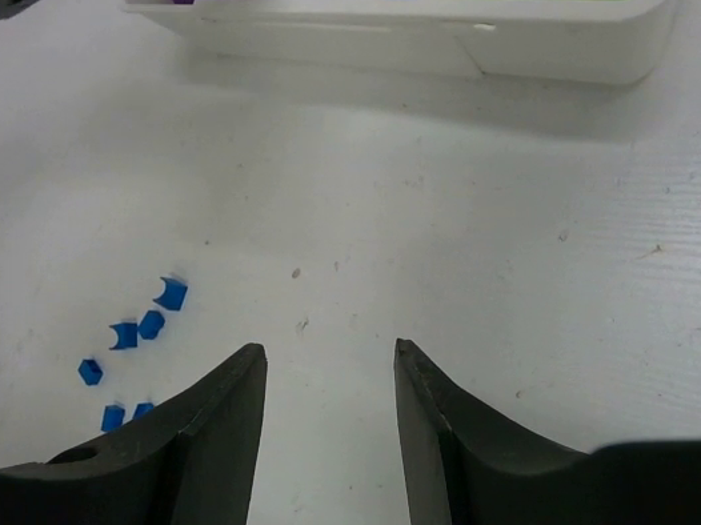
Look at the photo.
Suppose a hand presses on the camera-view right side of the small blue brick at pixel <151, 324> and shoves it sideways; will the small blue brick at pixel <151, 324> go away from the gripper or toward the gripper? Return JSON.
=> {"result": "away from the gripper"}
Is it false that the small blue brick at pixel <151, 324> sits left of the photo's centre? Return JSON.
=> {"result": "no"}
